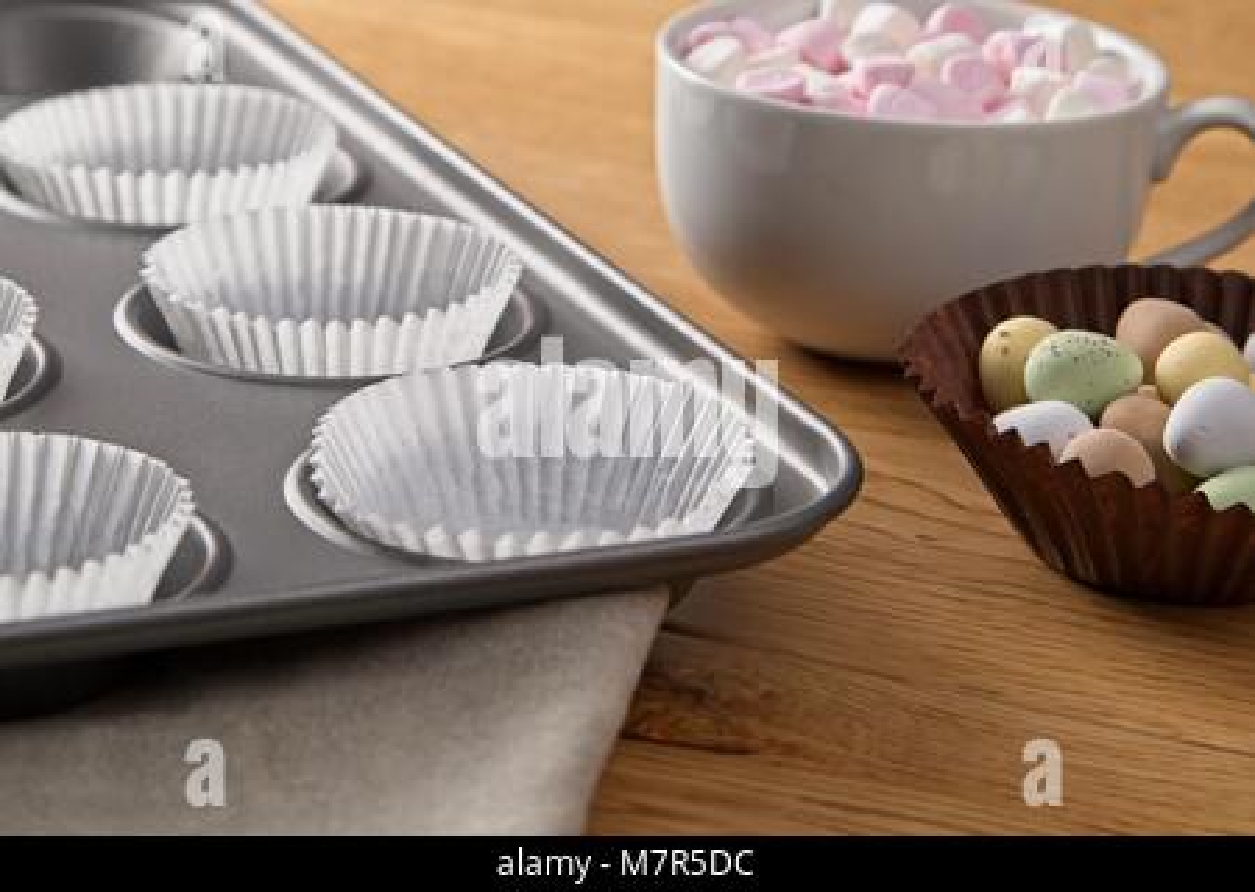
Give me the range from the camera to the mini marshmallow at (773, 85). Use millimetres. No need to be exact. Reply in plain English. Roughly 762 mm.
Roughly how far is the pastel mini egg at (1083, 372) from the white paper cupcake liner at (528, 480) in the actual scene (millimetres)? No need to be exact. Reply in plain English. About 99 mm, straight-line.
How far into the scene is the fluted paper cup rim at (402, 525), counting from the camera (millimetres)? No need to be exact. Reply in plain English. Maybe 669 mm.
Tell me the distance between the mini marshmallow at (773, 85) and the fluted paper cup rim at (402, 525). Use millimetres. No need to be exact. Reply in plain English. Close to 139 mm.
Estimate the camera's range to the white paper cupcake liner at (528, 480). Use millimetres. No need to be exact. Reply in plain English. It's about 720 mm away.
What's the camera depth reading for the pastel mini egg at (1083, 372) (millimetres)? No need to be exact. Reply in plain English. It's about 704 mm away.
